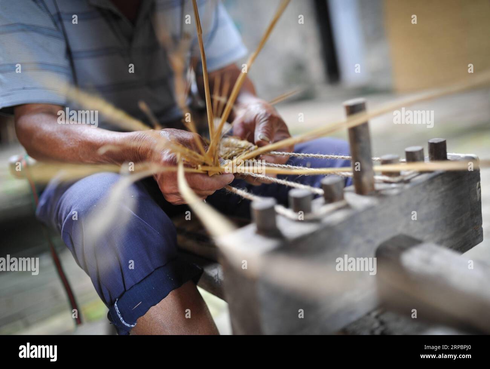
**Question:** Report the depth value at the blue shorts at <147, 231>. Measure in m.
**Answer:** about 1.08 m

